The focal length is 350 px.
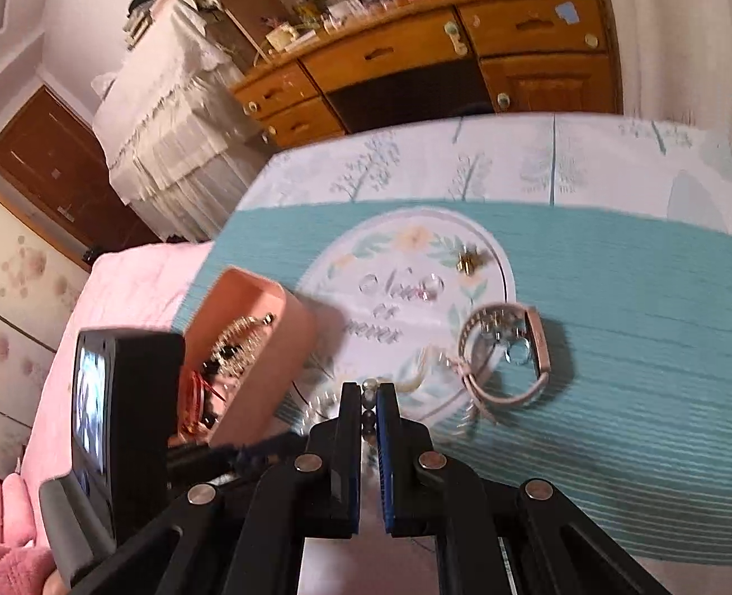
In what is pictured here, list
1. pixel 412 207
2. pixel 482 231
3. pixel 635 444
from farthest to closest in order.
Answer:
1. pixel 412 207
2. pixel 482 231
3. pixel 635 444

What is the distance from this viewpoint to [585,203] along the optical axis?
231 mm

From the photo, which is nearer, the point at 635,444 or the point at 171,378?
the point at 171,378

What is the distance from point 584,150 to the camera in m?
0.257

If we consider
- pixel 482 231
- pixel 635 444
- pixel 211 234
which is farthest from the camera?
pixel 211 234

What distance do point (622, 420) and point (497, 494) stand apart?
0.145 meters

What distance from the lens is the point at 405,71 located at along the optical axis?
0.820 m

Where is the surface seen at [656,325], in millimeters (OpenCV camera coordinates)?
(185, 15, 162)

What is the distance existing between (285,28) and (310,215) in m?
0.999

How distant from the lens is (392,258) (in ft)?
0.970

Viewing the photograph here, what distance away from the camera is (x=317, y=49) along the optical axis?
0.832m

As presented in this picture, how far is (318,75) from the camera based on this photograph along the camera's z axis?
92.4 centimetres

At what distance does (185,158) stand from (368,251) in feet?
4.908

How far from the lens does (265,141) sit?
126.6 cm

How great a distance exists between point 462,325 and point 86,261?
3.551 meters

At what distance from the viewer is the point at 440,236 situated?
28.4cm

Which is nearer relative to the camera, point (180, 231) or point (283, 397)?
point (283, 397)

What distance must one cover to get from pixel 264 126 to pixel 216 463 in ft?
4.328

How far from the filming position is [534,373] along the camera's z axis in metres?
0.191

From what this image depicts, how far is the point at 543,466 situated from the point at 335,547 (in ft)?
0.469

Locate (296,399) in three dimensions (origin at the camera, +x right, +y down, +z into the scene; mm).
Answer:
(-56, 82, 267)

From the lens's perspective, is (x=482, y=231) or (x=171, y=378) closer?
(x=171, y=378)

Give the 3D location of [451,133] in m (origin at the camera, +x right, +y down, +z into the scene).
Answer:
(0.098, -0.188, 0.356)
